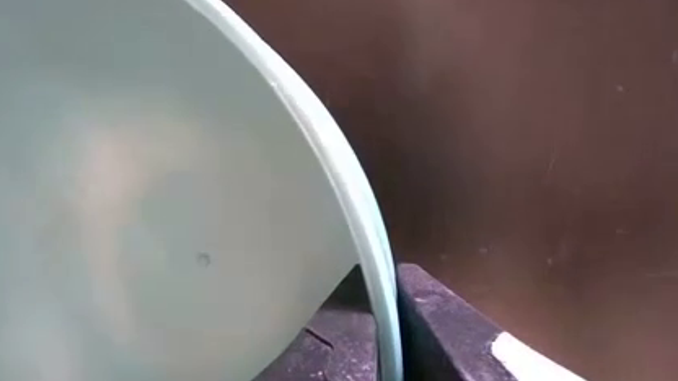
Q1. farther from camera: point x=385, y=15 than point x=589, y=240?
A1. Yes.

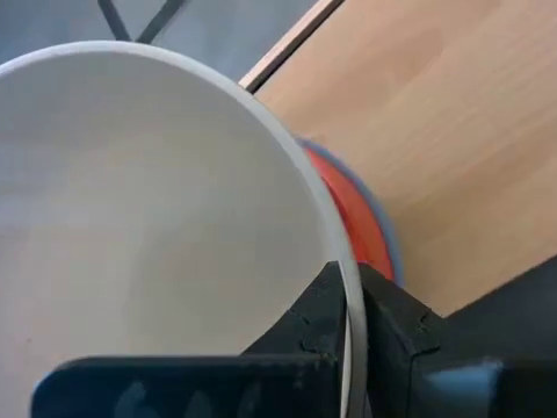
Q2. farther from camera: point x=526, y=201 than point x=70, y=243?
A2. Yes.

